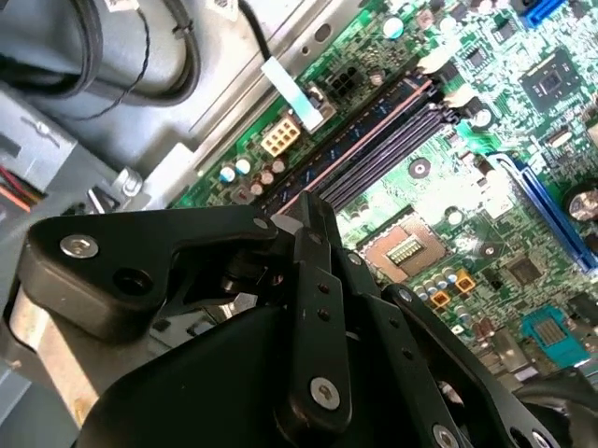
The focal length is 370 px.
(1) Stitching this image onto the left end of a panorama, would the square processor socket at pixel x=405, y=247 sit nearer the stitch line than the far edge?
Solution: yes
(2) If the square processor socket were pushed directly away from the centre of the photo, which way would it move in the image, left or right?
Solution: right
